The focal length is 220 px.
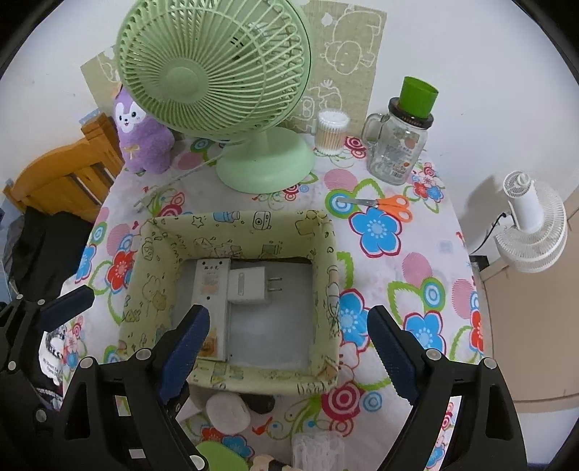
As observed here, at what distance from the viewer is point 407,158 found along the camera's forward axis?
0.29 m

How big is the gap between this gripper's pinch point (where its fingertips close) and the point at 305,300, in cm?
13.4

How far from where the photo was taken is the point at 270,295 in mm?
263

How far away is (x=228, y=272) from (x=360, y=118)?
38.5 centimetres

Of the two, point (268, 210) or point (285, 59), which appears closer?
point (285, 59)

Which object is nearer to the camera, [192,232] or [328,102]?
[192,232]

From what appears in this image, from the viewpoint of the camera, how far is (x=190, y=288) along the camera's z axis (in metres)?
0.26

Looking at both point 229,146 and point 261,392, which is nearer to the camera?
point 261,392

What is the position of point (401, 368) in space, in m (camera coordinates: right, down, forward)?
(0.044, 0.047, 0.069)

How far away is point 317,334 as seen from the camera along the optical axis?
0.20 m

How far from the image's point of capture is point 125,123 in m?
0.28

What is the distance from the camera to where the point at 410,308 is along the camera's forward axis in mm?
255

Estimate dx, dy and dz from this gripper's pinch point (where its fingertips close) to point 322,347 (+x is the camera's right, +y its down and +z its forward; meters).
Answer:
(0.028, 0.047, 0.044)

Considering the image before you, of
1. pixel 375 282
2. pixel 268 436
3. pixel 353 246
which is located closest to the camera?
pixel 268 436

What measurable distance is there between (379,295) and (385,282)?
21 millimetres

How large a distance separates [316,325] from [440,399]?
6.59 inches

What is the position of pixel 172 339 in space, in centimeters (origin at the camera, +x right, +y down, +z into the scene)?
(-4.9, 3.9, 8.0)

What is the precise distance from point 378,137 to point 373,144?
0.105 feet

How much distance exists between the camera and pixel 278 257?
0.26 m

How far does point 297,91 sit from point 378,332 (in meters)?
0.21

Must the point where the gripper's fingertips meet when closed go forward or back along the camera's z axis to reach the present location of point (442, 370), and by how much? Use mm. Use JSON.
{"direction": "back", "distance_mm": 73}

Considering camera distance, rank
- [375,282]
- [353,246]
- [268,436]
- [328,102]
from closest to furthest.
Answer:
[268,436], [375,282], [353,246], [328,102]

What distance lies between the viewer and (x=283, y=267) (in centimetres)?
27.5

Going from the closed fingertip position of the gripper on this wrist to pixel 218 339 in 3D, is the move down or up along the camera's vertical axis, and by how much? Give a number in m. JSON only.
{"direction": "down", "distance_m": 0.061}

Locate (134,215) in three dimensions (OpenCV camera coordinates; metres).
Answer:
(-0.279, -0.060, 0.333)

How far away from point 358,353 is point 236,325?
14.8cm

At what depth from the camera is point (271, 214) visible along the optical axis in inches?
8.01
